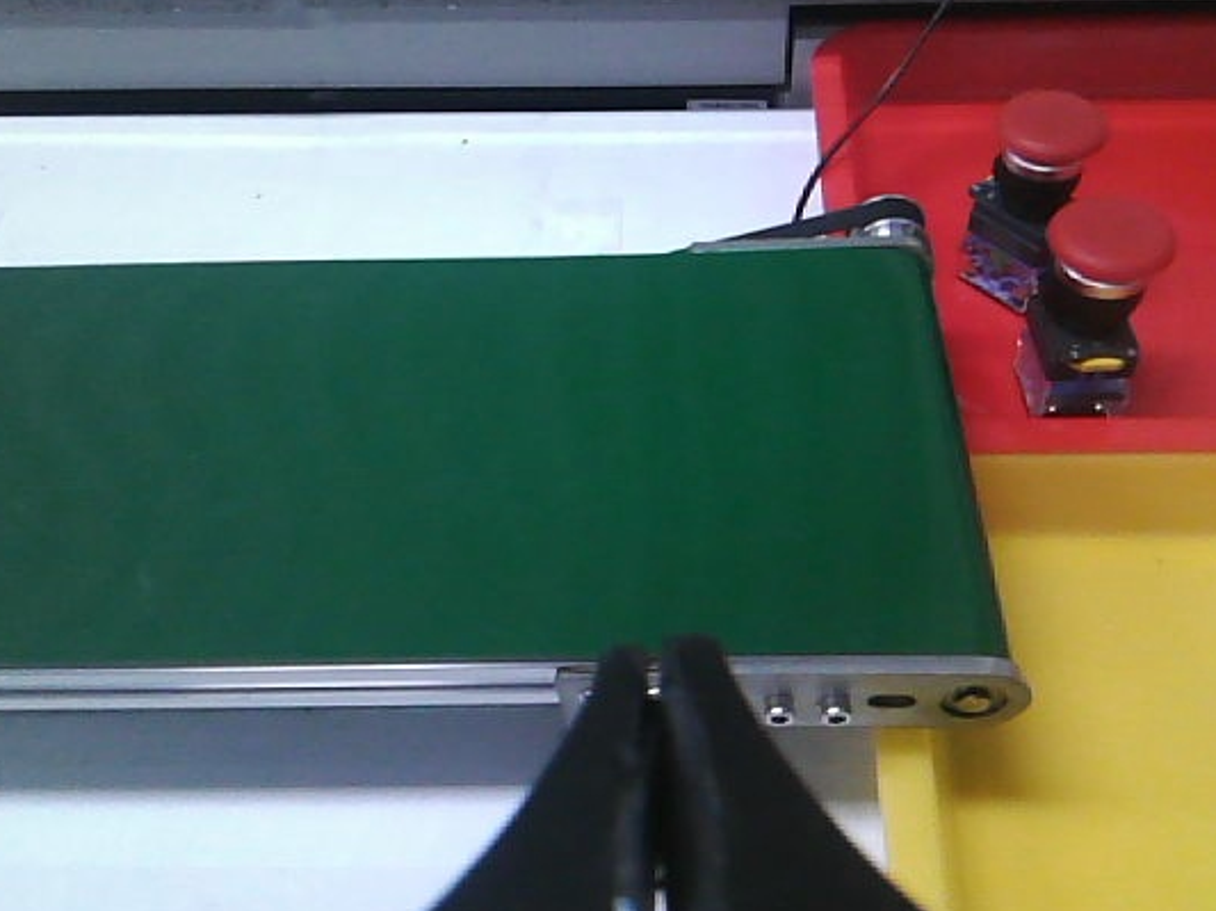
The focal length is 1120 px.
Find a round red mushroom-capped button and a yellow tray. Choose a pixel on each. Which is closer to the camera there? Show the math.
Round red mushroom-capped button: at (1055, 129), depth ≈ 39.2 cm
Yellow tray: at (1176, 827), depth ≈ 30.7 cm
Depths: 30.7 < 39.2
Answer: yellow tray
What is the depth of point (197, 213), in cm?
50.7
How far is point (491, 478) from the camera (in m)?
0.313
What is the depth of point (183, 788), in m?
0.331
